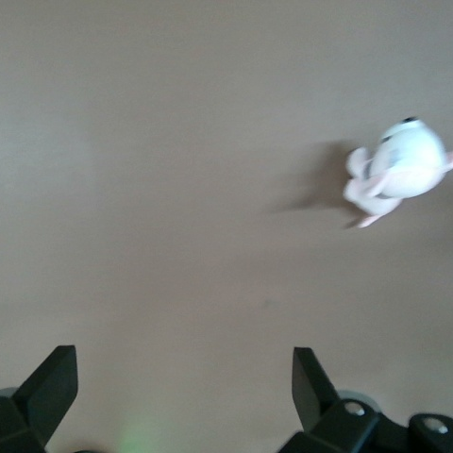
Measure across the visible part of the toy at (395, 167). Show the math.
True size ≈ 17.3 cm
Endpoints: (346, 198), (440, 139)
Apparent size = √((440 − 346)² + (198 − 139)²) = 111 px
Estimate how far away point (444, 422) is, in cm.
9.4
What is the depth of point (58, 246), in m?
0.632
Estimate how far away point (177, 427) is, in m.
0.712
